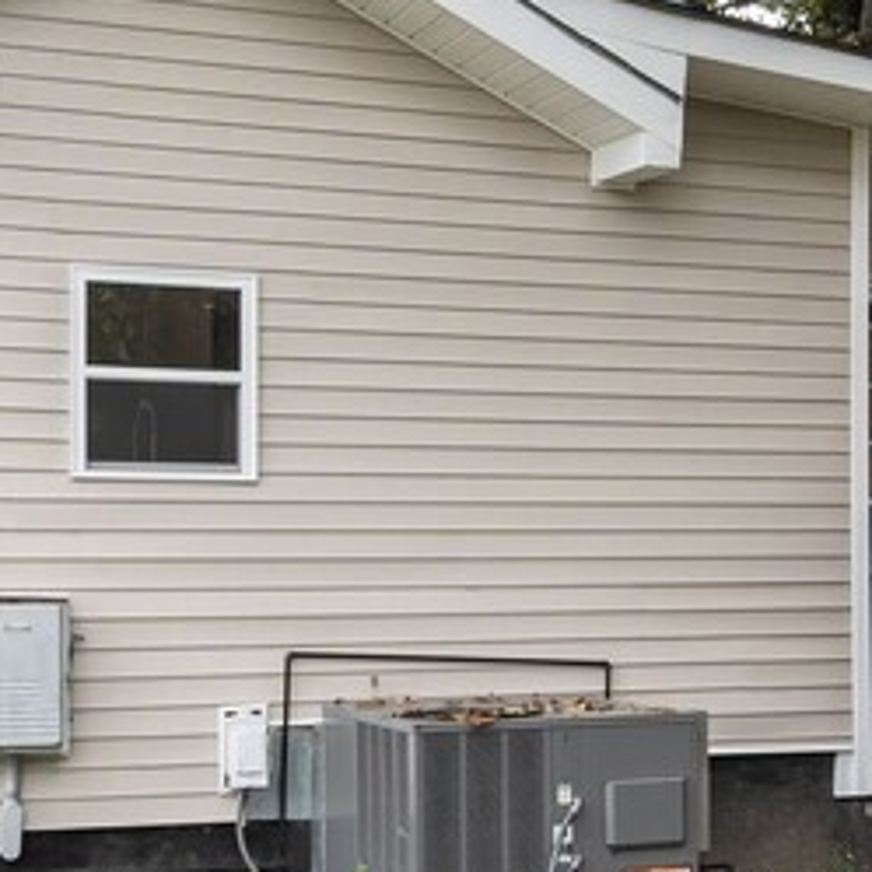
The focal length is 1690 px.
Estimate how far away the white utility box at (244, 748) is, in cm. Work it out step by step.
Opposite edges: (243, 704), (245, 791)
Actual size ≈ 33.8 cm
Size in pixels = √((245 - 243)² + (791 - 704)²) = 87 px
Depth = focal length × actual size / size in pixels = 1690 × 33.8 / 87 = 656.6 cm
